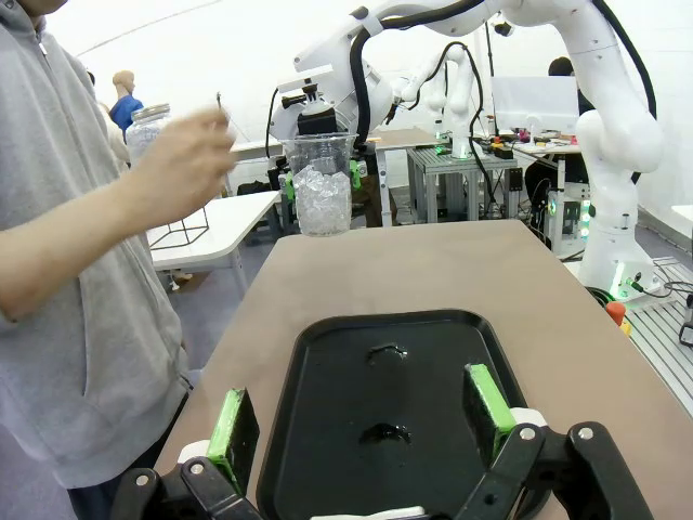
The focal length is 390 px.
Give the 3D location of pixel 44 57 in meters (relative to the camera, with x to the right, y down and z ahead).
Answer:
(-0.368, -0.254, 0.321)

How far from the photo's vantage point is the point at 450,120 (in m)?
2.177

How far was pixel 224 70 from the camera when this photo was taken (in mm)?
3238

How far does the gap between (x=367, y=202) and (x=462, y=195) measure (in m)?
0.749

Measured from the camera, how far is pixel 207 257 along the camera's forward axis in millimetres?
892

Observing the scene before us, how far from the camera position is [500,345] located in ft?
1.512

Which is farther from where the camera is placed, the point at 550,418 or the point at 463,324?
the point at 463,324

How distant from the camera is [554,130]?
1.999 meters

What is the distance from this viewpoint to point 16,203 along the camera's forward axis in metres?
0.300

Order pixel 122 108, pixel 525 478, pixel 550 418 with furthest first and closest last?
pixel 122 108 → pixel 550 418 → pixel 525 478

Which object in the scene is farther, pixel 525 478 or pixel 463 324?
pixel 463 324

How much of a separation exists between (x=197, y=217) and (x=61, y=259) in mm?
941

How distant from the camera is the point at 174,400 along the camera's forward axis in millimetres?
520

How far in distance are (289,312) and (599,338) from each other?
46.9 centimetres

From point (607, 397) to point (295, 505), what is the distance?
35.5 centimetres

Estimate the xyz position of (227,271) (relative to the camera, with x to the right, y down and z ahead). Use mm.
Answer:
(-901, 33, 2848)

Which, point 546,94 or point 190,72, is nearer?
point 546,94

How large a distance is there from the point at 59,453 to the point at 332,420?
0.349m

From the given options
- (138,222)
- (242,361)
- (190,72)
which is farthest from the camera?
(190,72)

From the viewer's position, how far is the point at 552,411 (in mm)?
365

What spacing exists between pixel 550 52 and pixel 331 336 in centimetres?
394.2

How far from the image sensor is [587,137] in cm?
67.5

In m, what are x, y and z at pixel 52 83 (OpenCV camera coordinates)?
(-0.364, -0.225, 0.345)
